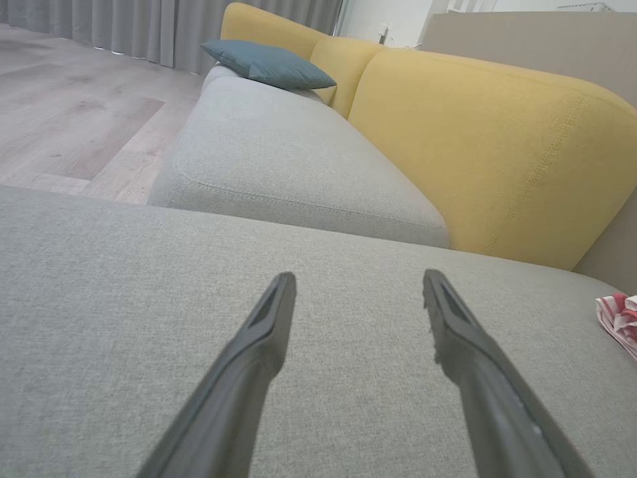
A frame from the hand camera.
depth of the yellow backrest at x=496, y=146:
63.3 centimeters.
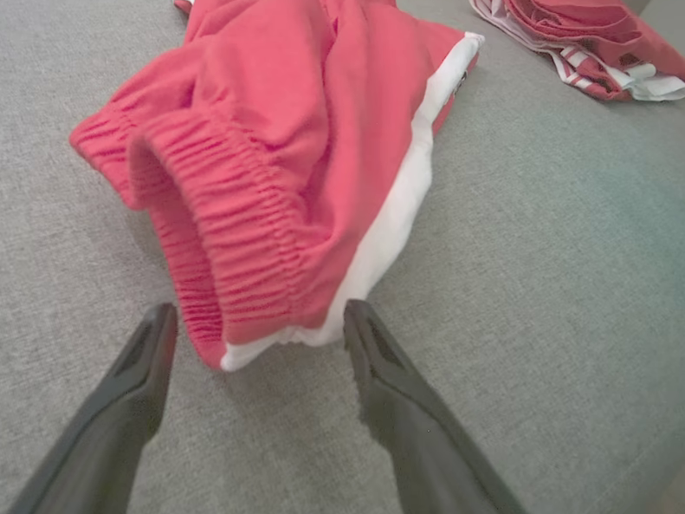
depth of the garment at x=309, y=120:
10.8 centimeters.
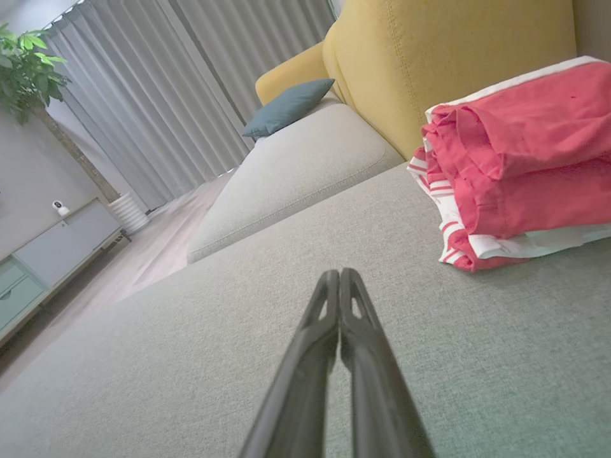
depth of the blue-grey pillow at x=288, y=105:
172.5 centimeters.
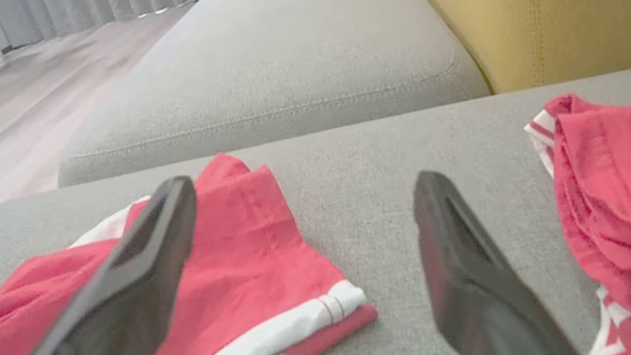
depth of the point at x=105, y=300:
7.9 centimeters.
